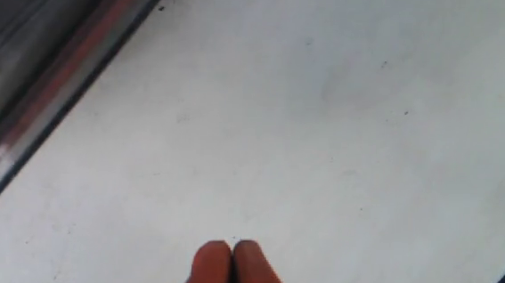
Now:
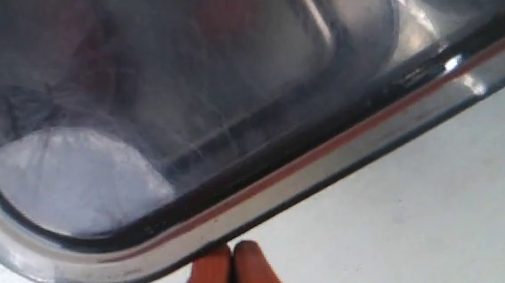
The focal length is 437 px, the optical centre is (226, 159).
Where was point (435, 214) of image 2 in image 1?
[220, 106]
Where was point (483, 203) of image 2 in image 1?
[260, 87]
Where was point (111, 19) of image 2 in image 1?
out of view
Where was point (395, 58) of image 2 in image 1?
out of view
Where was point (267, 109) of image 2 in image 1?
[21, 22]
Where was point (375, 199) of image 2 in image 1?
[161, 101]
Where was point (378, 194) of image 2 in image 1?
[163, 95]
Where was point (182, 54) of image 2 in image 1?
out of view
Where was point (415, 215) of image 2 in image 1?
[202, 110]
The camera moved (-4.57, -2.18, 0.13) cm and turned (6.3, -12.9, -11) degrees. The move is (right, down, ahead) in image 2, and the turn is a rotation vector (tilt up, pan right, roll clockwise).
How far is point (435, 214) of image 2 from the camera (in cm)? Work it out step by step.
In image 1: (220, 106)
Lens distortion: small
With the camera's turn undone = (220, 106) rotated by (-6.3, 12.9, 11) degrees = (325, 163)
Parallax in x = 325 − 435 = -110 px
Pixels from centre = 325 − 226 = 99 px
Depth = (focal length × move right − pixels from centre × move ahead) ÷ parallax = (437 × (-4.57) − 99 × 0.13) ÷ (-110) = (-1997.09 − 12.87) ÷ (-110) = -2009.96 ÷ (-110) = 18.3 cm
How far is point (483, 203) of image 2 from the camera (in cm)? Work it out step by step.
In image 1: (260, 87)
Lens distortion: small
With the camera's turn undone = (260, 87) rotated by (-6.3, 12.9, 11) degrees = (370, 151)
Parallax in x = 370 − 483 = -113 px
Pixels from centre = 370 − 226 = 144 px
Depth = (focal length × move right − pixels from centre × move ahead) ÷ parallax = (437 × (-4.57) − 144 × 0.13) ÷ (-113) = (-1997.09 − 18.72) ÷ (-113) = -2015.81 ÷ (-113) = 17.8 cm
